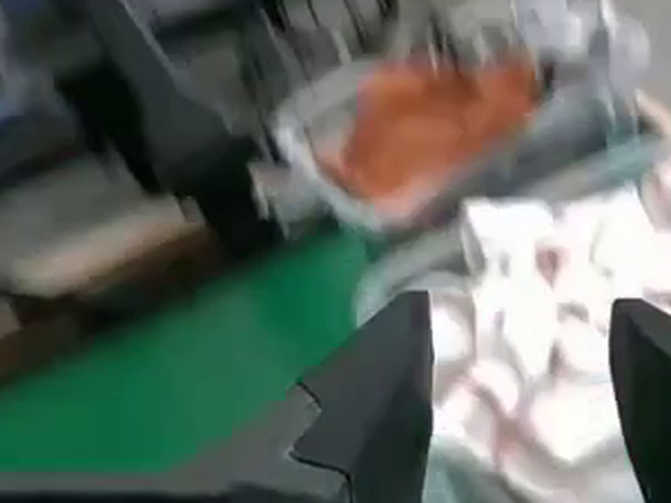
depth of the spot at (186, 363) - 25.7 inches.
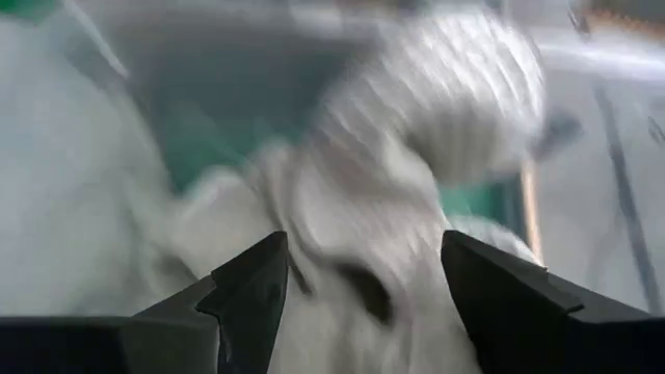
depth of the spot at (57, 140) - 7.3 inches.
